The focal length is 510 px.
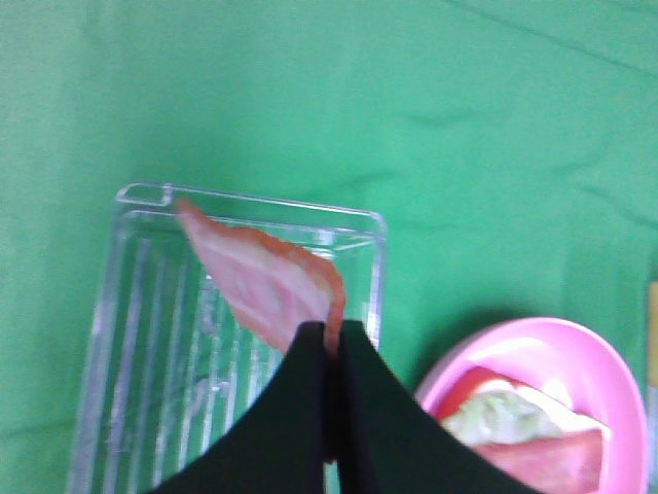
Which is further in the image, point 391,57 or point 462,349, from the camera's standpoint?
point 391,57

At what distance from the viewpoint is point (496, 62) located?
0.368 m

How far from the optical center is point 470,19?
0.360m

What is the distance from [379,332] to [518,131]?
184 millimetres

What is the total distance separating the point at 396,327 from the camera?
12.54 inches

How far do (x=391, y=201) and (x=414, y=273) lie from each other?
0.161ft

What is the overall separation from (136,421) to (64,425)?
0.032m

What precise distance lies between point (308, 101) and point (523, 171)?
0.567 feet

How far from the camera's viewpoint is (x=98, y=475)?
0.242m

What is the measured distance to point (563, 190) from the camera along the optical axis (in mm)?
389

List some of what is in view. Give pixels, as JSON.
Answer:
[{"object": "strip", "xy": [262, 279]}]

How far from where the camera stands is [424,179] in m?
0.335

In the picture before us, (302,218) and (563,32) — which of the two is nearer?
(302,218)

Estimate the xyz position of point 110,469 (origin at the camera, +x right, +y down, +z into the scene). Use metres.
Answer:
(-0.104, 0.117, 0.245)

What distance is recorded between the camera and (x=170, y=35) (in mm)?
272

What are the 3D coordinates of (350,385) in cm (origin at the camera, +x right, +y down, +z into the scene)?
(0.4, 2.8, 8.8)

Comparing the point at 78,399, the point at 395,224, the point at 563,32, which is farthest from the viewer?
the point at 563,32

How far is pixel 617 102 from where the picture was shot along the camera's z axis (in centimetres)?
42.0
